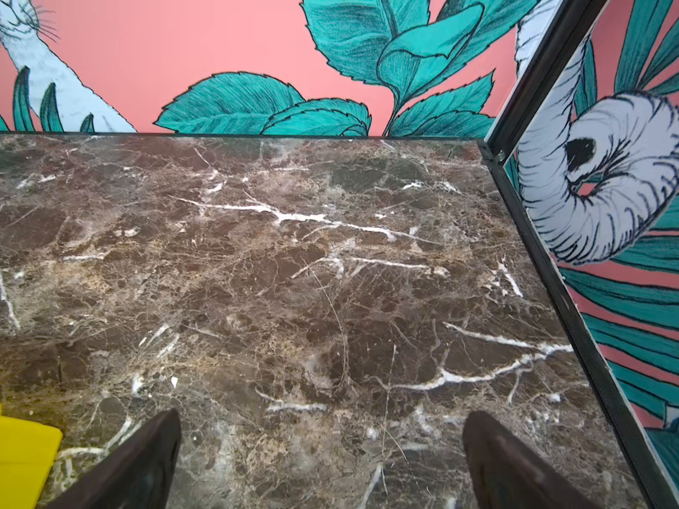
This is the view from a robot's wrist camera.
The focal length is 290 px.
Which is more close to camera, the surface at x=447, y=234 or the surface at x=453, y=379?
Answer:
The surface at x=453, y=379
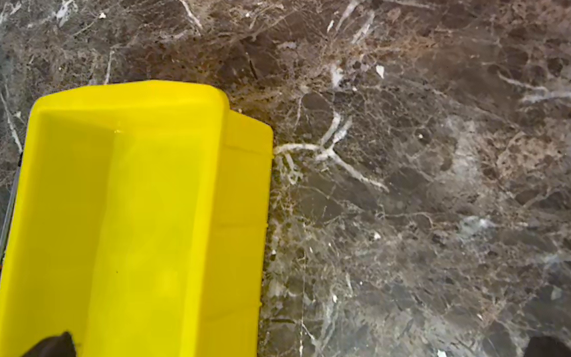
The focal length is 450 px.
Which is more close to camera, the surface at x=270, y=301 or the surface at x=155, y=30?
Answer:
The surface at x=270, y=301
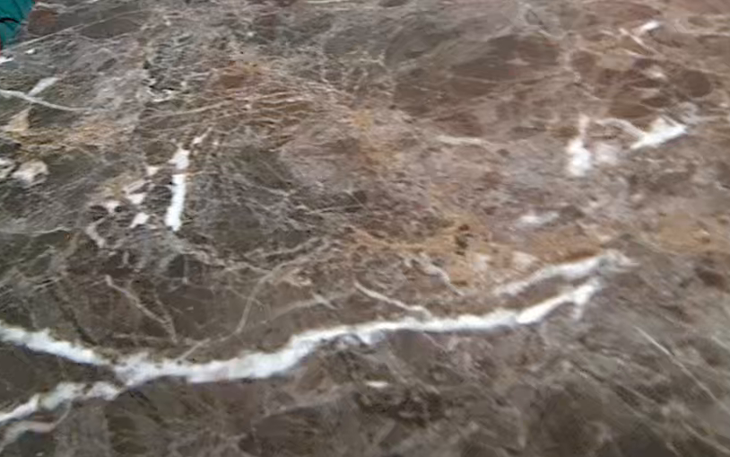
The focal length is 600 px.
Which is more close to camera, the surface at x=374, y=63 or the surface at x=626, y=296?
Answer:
The surface at x=626, y=296
